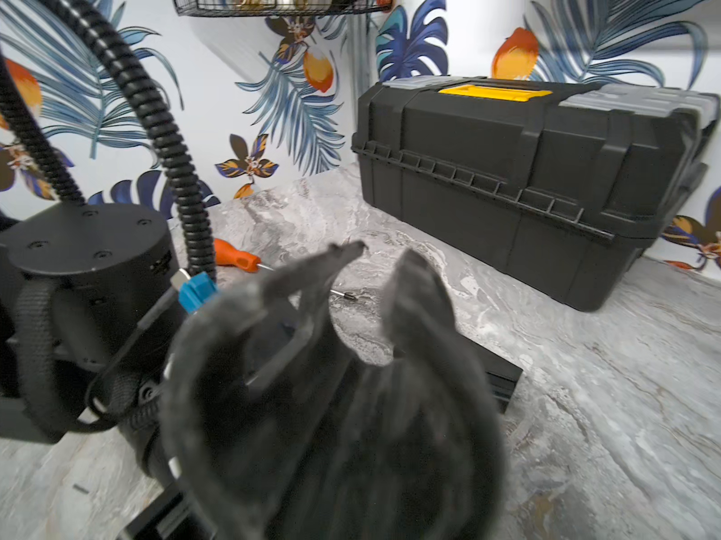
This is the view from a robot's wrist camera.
Operator: how far away is the spot at pixel 620,140 from the spot at pixel 134,484
Use mm. Just the number.
Robot: 457
Operator: Measure the spot at pixel 498,153 to the spot at pixel 19,48, straight line. Use mm. Just the number.
Robot: 667
Operator: From this vantage point, how far off is the spot at pixel 134,484, in mm? Just the number.
Robot: 227
